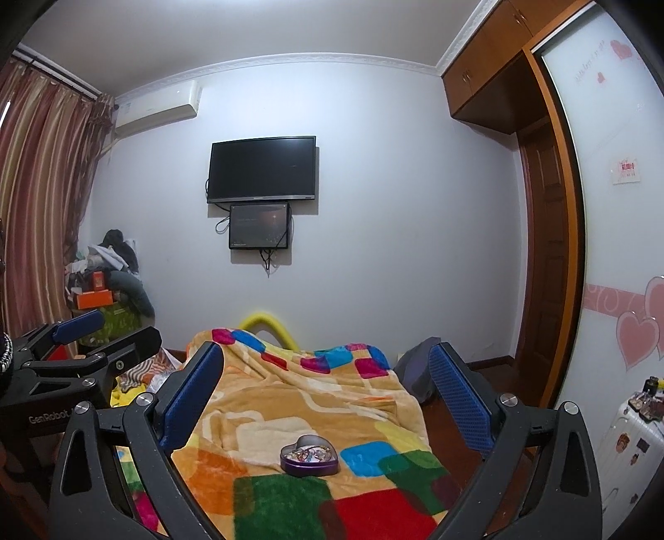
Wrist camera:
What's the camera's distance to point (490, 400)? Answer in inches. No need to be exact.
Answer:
approx. 3 inches
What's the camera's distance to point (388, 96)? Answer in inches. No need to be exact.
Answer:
approx. 62 inches
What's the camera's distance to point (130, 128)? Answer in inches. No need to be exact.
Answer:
approx. 59 inches
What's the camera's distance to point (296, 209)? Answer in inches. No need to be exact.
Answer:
approx. 65 inches
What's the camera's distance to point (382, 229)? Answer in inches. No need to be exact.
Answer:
approx. 66 inches
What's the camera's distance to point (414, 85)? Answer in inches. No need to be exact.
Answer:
approx. 62 inches
